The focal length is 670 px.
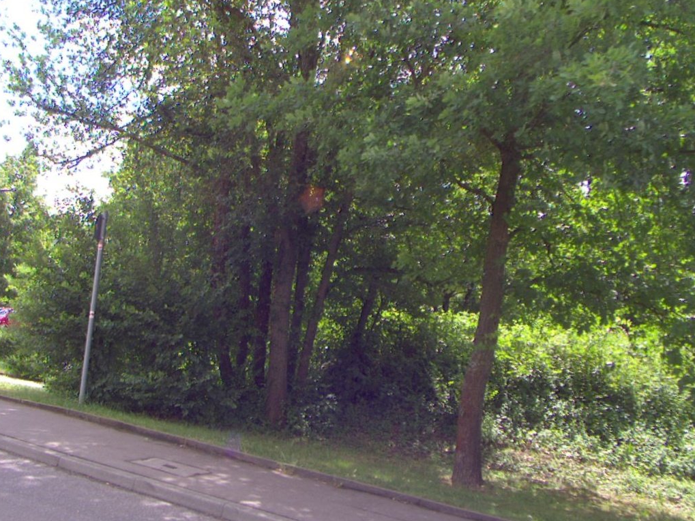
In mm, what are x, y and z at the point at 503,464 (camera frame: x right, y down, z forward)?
(2475, 3150, 10995)

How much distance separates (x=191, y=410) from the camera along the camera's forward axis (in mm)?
10449

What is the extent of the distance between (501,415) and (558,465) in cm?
177

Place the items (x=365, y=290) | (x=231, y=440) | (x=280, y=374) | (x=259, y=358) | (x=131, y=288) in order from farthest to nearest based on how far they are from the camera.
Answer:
(x=365, y=290) → (x=259, y=358) → (x=280, y=374) → (x=131, y=288) → (x=231, y=440)

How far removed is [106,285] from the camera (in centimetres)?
1083

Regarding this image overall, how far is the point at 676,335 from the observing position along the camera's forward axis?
28.3 ft

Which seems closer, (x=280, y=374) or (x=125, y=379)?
(x=125, y=379)

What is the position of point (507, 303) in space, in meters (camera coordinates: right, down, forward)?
(2.24, 0.62, 10.04)

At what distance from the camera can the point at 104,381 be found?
10.8m

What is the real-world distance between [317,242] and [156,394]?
3578mm

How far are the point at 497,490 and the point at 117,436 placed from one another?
4933 millimetres

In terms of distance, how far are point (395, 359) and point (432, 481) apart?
5.62 meters

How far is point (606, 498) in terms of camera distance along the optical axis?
31.6 ft

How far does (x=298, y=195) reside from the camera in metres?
11.6

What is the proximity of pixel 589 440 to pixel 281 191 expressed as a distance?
6.51 meters

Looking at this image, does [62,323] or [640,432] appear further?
[640,432]

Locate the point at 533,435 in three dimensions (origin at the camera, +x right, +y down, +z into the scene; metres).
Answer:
(3.14, 2.89, 11.88)

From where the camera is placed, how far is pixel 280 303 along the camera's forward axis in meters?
11.6

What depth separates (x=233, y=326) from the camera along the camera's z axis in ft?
40.8

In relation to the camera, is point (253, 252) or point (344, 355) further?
point (344, 355)

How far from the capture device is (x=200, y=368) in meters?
10.4

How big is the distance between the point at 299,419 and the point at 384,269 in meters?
3.15

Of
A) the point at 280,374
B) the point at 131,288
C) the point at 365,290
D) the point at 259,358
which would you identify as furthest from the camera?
the point at 365,290
